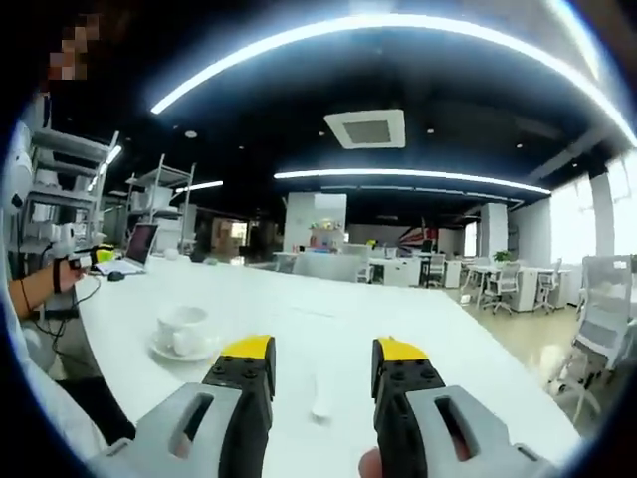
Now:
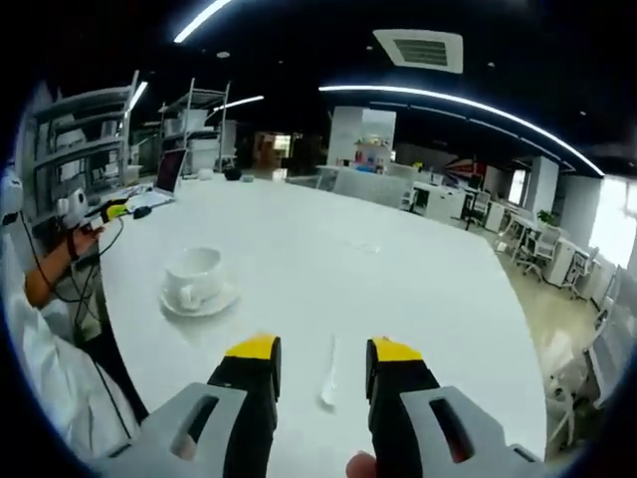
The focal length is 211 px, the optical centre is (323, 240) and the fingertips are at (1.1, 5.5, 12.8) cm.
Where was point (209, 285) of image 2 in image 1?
[196, 335]
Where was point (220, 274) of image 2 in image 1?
[204, 328]
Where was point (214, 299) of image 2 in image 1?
[200, 348]
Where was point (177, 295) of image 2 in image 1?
[168, 341]
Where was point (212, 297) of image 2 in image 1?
[198, 346]
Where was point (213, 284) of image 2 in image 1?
[199, 336]
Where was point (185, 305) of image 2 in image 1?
[177, 349]
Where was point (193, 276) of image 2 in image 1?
[183, 325]
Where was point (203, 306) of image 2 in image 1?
[191, 353]
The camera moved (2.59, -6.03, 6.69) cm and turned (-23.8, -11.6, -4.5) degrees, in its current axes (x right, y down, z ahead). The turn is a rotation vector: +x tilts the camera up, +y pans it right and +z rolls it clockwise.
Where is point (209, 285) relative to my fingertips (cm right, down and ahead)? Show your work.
In image 1: (196, 335)
Lens distortion: too large to triangulate
Depth ≈ 28.5 cm
Right of the camera ≈ -17.5 cm
Down from the camera ≈ 6.9 cm
From the fingertips = (right, down, depth) - fingertips = (-17.5, 6.9, 28.5) - (1.1, 5.5, 12.8) = (-18.6, 1.4, 15.7) cm
Is that point where the fingertips would close? no
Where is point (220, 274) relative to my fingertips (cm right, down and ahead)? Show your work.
In image 1: (204, 328)
Lens distortion: too large to triangulate
Depth ≈ 30.6 cm
Right of the camera ≈ -16.5 cm
Down from the camera ≈ 5.4 cm
From the fingertips = (right, down, depth) - fingertips = (-16.5, 5.4, 30.6) - (1.1, 5.5, 12.8) = (-17.6, -0.1, 17.8) cm
Is that point where the fingertips would close? no
